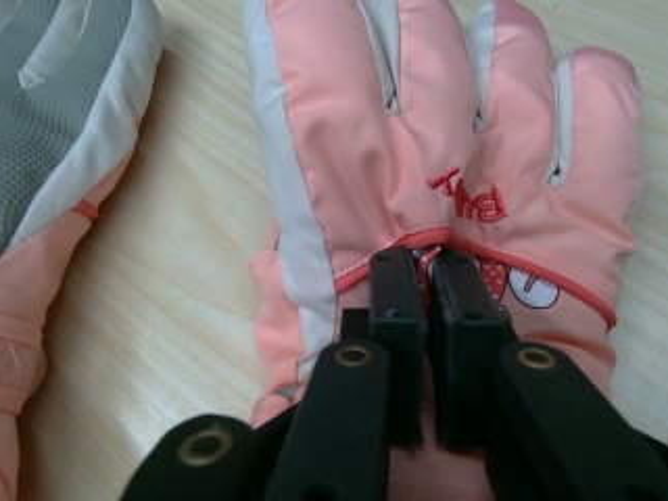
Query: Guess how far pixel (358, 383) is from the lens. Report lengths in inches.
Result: 2.4
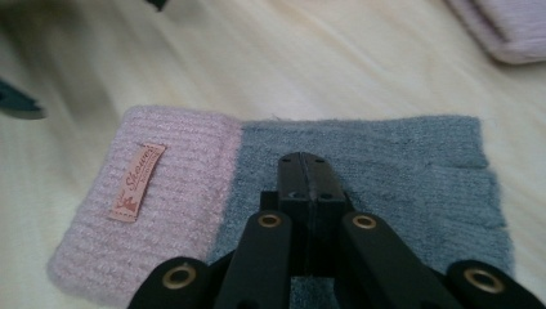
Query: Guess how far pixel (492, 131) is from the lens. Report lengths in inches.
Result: 4.9
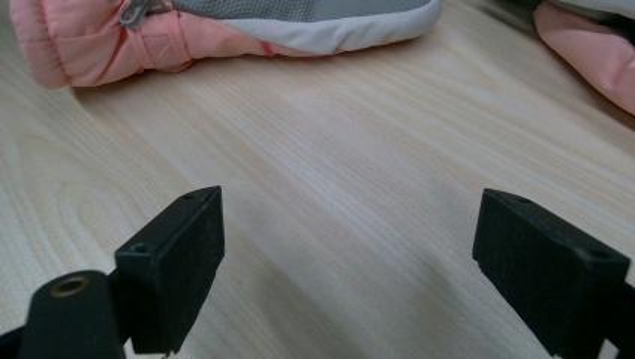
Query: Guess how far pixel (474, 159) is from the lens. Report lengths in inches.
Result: 5.4
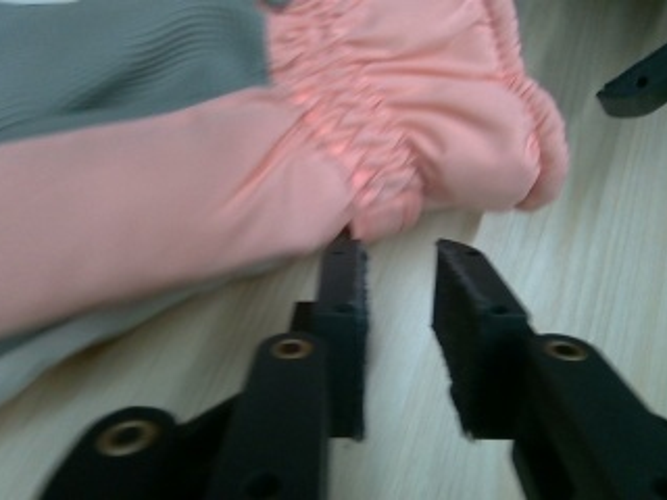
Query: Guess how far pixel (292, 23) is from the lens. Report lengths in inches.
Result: 4.7
